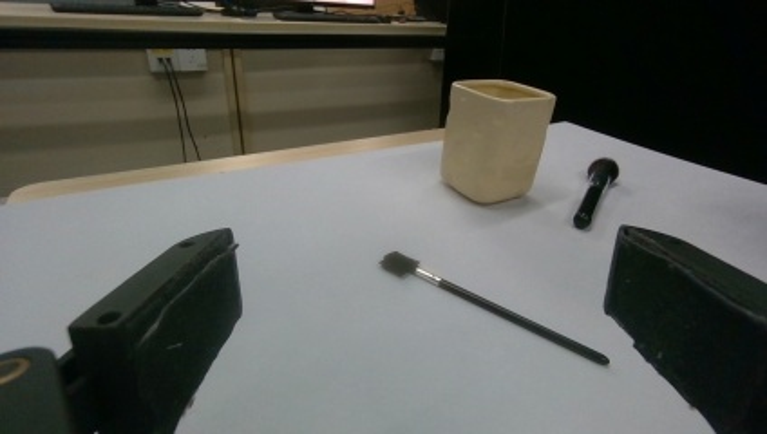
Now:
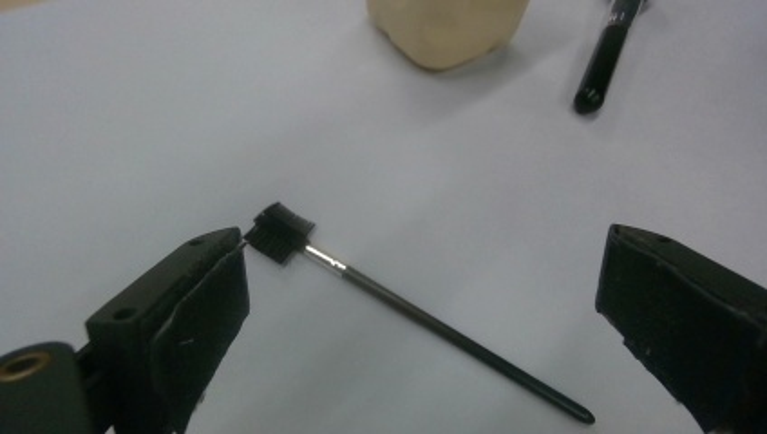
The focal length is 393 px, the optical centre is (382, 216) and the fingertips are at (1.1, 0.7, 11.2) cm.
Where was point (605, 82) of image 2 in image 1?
[590, 210]
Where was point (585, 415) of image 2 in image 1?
[602, 358]
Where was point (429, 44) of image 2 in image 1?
[480, 186]
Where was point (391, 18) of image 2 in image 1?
[457, 173]
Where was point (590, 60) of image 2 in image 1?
[581, 202]
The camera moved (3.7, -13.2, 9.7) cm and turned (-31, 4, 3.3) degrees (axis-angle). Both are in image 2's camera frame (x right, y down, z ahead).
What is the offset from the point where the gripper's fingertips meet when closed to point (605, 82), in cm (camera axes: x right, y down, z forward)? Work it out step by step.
Match in image 1: (590, 210)
Lens distortion: small
With the camera's turn undone = (590, 210) rotated by (31, -4, -3.3) degrees = (582, -38)
Disparity in y = -38 - 82 = -120 px
Pixels from centre = -38 - 216 = -254 px
Depth = (focal length * move down - pixels from centre * move ahead) / disparity = (393 * (-13.2) - (-254) * 9.7) / (-120) = (-5187.6 - (-2463.8)) / (-120) = -2723.8 / (-120) = 22.7 cm
Right of the camera: about 13.0 cm
Down from the camera: about -7.9 cm
Offset = (right, down, depth) - fingertips = (13.0, -7.9, 22.7) - (1.1, 0.7, 11.2) = (11.9, -8.6, 11.5) cm
Would the fingertips close on that exact spot? no
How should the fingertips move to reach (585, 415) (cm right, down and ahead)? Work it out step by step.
Match in image 1: (602, 358)
Lens distortion: small
With the camera's turn undone = (602, 358) rotated by (31, -4, -3.3) degrees = (562, 126)
Disparity in y = 126 - 415 = -289 px
Pixels from centre = 126 - 216 = -90 px
Depth = (focal length * move down - pixels from centre * move ahead) / disparity = (393 * (-13.2) - (-90) * 9.7) / (-289) = (-5187.6 - (-873)) / (-289) = -4314.6 / (-289) = 14.9 cm
Right of the camera = (x - centre x) * depth / focal length = (585 - 382) * 14.9 / 393 = 7.7 cm
Down from the camera = (y - centre y) * depth / focal length = (415 - 216) * 14.9 / 393 = 7.5 cm
Offset = (right, down, depth) - fingertips = (7.7, 7.5, 14.9) - (1.1, 0.7, 11.2) = (6.6, 6.8, 3.7) cm
Would the fingertips close on that exact spot? no
